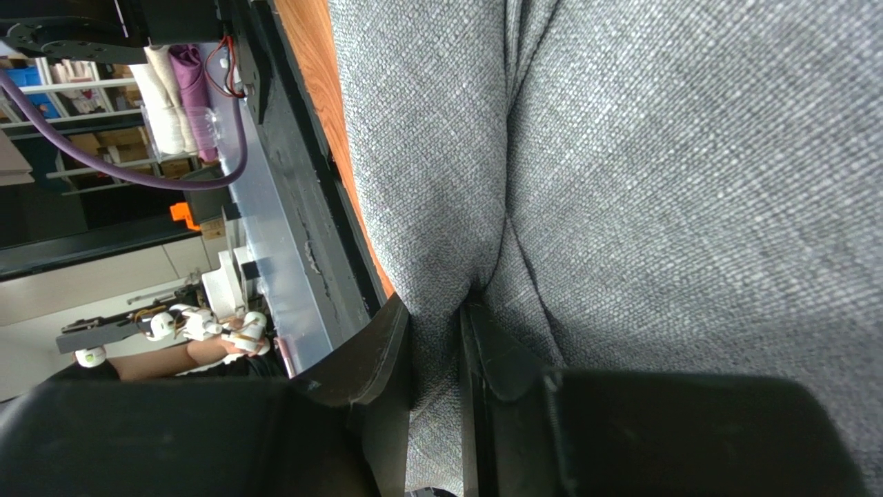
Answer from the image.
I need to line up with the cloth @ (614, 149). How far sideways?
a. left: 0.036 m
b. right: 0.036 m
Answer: b. right: 0.036 m
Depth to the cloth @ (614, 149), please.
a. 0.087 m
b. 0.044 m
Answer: a. 0.087 m
